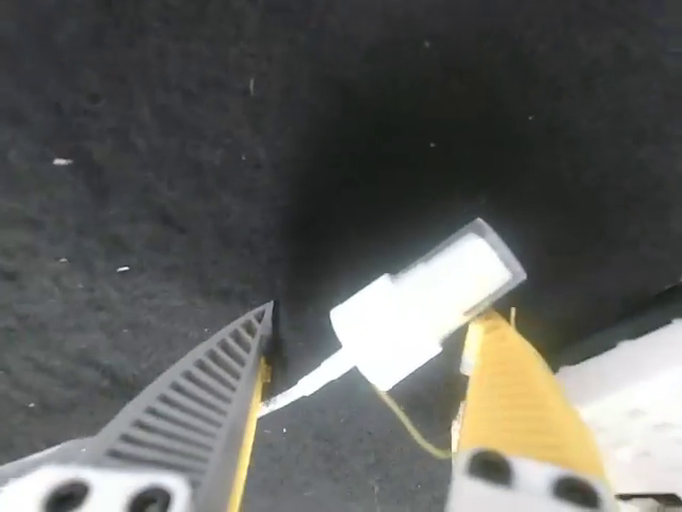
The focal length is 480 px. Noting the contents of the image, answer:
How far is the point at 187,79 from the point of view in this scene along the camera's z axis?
0.383ft

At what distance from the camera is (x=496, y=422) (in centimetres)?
8.9

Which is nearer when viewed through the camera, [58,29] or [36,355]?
[58,29]

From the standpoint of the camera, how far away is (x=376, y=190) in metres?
0.123

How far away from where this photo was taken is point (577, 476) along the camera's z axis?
76 mm

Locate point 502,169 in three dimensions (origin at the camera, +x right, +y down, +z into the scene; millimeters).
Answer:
(42, -20, 119)

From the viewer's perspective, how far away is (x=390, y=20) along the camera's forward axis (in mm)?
108

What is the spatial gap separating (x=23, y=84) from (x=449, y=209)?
0.111 m

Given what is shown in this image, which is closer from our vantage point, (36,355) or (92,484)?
(92,484)

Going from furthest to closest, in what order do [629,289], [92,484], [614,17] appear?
[629,289], [614,17], [92,484]

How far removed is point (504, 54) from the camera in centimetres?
10.9

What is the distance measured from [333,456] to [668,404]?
0.315ft

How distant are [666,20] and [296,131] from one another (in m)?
0.086

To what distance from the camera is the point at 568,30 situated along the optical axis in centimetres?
10.7

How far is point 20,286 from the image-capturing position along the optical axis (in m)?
0.143

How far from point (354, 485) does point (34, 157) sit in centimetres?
13.8

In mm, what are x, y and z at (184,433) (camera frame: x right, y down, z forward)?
(-26, 33, 88)

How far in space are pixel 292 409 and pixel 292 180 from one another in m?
0.073

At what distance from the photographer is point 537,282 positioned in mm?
131

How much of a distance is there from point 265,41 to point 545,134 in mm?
69

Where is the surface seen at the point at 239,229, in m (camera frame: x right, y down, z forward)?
(-0.024, -0.006, 0.130)

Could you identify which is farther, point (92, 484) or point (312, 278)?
point (312, 278)

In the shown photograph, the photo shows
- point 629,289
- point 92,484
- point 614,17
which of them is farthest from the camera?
point 629,289
